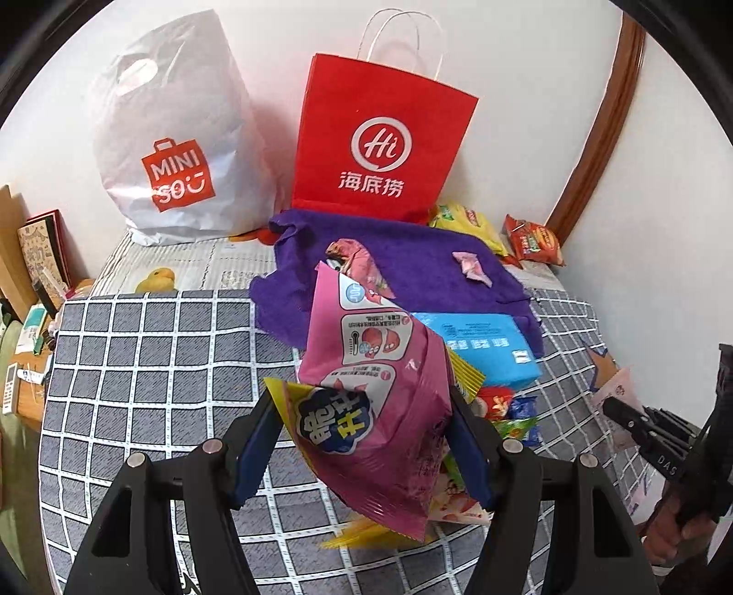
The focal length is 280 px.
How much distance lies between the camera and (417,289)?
37.8 centimetres

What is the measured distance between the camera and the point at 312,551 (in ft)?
0.496

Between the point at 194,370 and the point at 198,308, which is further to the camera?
the point at 198,308

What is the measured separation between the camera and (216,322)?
265mm

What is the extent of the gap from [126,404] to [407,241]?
0.441 m

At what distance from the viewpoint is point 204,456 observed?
2.58 inches

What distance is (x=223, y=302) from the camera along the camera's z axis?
27.9 cm

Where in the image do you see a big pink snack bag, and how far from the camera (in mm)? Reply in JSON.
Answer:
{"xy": [376, 403], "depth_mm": 94}

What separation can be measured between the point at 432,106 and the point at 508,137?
0.291 m

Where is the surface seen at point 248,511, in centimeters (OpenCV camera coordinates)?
(-8.5, 14.5, 16.3)

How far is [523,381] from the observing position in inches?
10.00

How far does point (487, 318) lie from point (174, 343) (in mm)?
328

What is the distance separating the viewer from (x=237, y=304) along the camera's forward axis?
0.284 m

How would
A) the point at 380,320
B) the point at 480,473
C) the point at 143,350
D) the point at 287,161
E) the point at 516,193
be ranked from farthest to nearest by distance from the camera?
the point at 516,193, the point at 287,161, the point at 143,350, the point at 380,320, the point at 480,473

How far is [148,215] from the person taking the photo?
11.10 inches

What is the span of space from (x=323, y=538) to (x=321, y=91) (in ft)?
1.504

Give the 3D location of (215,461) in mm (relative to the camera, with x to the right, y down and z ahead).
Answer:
(-42, 41, 65)

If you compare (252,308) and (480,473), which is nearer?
(480,473)
